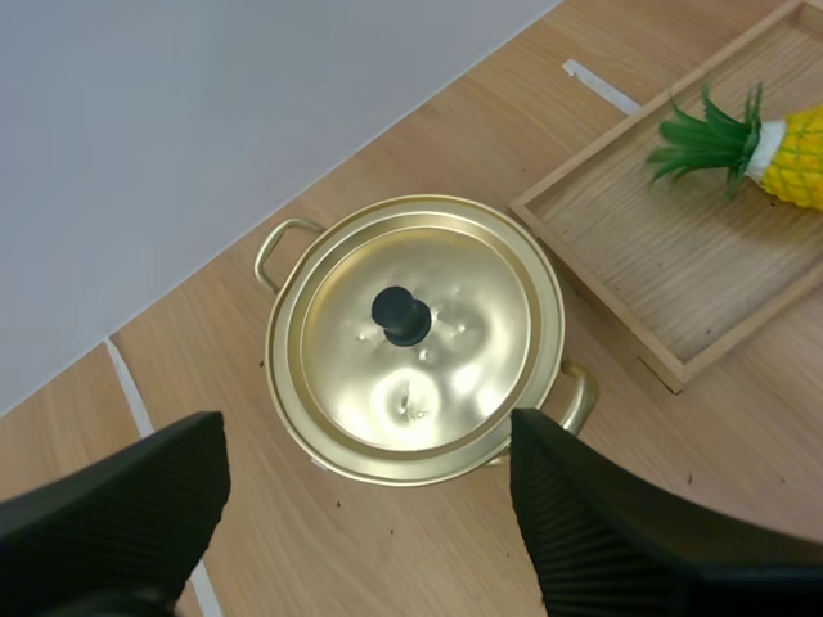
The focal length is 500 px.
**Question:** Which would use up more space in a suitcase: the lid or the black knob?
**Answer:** the lid

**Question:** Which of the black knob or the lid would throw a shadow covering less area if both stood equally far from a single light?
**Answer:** the black knob

